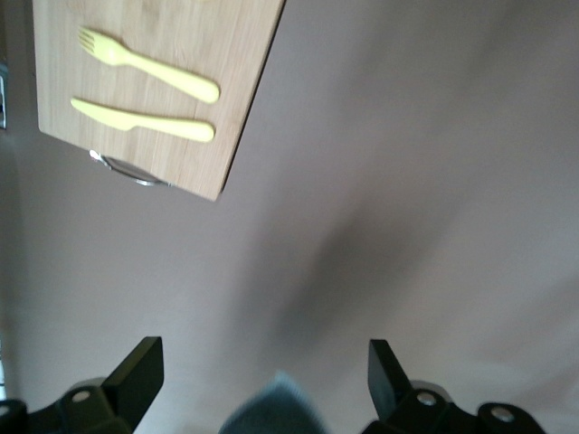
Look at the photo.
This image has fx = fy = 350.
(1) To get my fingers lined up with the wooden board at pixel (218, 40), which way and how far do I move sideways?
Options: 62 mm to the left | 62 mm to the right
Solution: 62 mm to the left
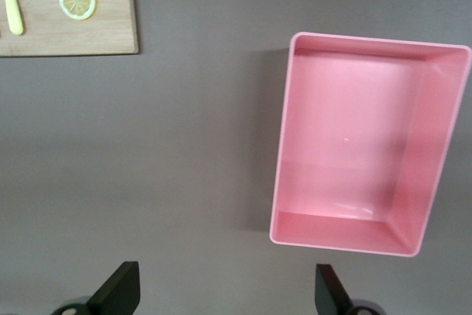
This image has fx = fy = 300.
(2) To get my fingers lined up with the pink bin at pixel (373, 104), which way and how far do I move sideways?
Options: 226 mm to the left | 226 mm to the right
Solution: 226 mm to the right
